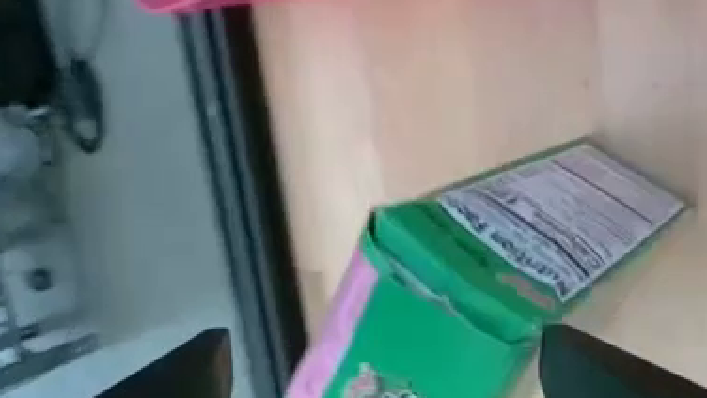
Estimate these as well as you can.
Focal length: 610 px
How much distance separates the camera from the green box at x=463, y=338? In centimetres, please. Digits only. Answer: 10.6
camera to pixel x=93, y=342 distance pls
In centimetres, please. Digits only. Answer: 232.9
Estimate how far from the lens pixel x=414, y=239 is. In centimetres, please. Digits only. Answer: 11.0
